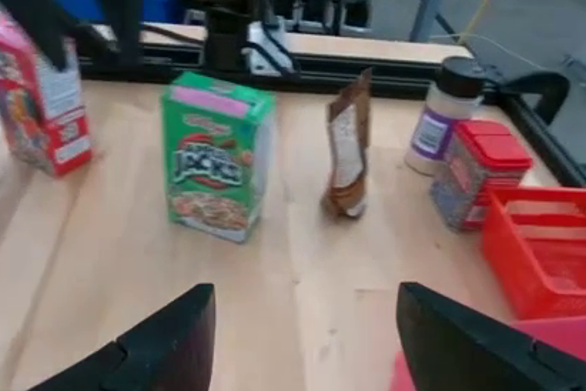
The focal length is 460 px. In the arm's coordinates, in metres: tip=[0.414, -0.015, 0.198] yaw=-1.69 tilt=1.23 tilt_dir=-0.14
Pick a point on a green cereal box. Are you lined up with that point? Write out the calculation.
Green cereal box: pixel (217, 156)
Where the gripper would land if it went straight down: below the picture
Gap right in the picture ≈ -0.036 m
Gap up in the picture ≈ 0.217 m
Picture right, in the arm's axes = (cos(yaw), sin(yaw)) = (cos(-1.69), sin(-1.69)) = (-0.119, -0.993)
Picture up, in the arm's axes = (-sin(yaw), cos(yaw)) = (0.993, -0.119)
Move = gap right × picture right + gap up × picture up = -0.036 × (-0.119, -0.993) + 0.217 × (0.993, -0.119) = (0.220, 0.010) m
Goal = tip + move = (0.414, -0.015) + (0.220, 0.010) = (0.634, -0.005) m
Length of the move = √(0.220² + 0.010²) = 0.220 m
Lined up (within 0.02 m)? 0.220 ≥ 0.02, so no
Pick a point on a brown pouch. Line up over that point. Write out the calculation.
Brown pouch: pixel (347, 146)
Where the gripper would land if it went straight down: below the picture
Gap right in the picture ≈ 0.065 m
Gap up in the picture ≈ 0.253 m
Picture right, in the arm's axes = (cos(yaw), sin(yaw)) = (cos(-1.69), sin(-1.69)) = (-0.119, -0.993)
Picture up, in the arm's axes = (-sin(yaw), cos(yaw)) = (0.993, -0.119)
Move = gap right × picture right + gap up × picture up = 0.065 × (-0.119, -0.993) + 0.253 × (0.993, -0.119) = (0.243, -0.095) m
Goal = tip + move = (0.414, -0.015) + (0.243, -0.095) = (0.657, -0.110) m
Length of the move = √(0.243² + (-0.095)²) = 0.261 m
Lined up before the move (within 0.02 m)? 0.261 ≥ 0.02, so no
